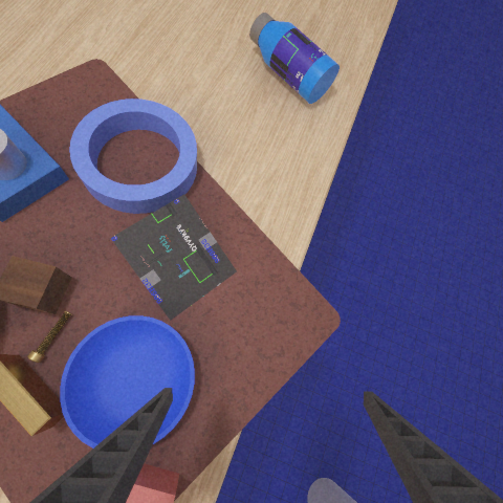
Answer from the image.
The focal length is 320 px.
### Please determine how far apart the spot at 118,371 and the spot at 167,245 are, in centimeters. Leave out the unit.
10

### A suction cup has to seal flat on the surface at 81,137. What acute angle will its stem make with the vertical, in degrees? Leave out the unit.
0

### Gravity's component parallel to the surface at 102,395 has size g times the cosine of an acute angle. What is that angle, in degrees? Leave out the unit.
84

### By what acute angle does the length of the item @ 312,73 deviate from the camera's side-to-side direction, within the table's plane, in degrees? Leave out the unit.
46

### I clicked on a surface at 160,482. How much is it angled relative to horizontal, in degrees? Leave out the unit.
90

